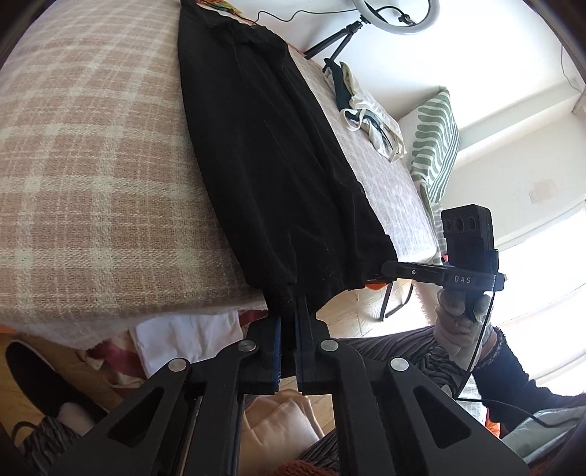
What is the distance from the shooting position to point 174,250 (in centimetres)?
10.7

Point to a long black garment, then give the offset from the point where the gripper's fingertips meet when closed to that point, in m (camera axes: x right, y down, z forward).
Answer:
(271, 157), offset (-0.014, -0.101, 0.037)

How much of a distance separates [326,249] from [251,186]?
72 millimetres

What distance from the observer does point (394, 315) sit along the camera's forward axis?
1.113 meters

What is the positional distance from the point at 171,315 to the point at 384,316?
104.8cm

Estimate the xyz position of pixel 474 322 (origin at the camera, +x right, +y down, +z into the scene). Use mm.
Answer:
(239, 102, 203)

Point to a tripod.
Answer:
(353,27)

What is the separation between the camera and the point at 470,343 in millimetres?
202

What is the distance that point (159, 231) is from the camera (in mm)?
104

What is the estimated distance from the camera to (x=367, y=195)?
31.7 centimetres

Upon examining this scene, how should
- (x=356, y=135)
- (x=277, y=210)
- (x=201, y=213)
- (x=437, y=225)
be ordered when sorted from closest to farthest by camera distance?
1. (x=201, y=213)
2. (x=277, y=210)
3. (x=356, y=135)
4. (x=437, y=225)

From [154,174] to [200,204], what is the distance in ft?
0.114

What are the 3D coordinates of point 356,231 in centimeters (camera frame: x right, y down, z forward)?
(6.7, -1.1, 21.8)

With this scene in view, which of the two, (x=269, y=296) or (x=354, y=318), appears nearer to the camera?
(x=269, y=296)

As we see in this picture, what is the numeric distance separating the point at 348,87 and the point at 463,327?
520mm

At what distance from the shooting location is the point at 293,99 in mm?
243

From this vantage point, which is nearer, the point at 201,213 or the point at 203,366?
the point at 203,366

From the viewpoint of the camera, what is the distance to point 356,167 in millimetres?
329

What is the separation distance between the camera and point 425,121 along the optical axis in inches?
29.69

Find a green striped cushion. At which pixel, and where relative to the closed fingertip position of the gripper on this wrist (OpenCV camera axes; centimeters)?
[436,142], offset (64.2, -47.3, 62.4)
